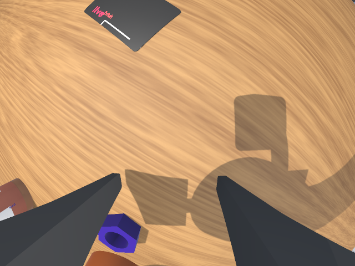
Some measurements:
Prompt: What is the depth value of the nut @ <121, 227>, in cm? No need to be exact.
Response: 11 centimeters

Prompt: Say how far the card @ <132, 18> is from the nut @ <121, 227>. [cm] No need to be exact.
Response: 18 centimeters

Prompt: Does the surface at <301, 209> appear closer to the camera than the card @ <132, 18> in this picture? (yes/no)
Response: No

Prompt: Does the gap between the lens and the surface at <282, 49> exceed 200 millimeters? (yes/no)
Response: No

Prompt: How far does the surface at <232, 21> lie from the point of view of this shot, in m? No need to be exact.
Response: 0.10 meters

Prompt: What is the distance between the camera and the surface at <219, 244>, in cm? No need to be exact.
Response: 14 centimeters

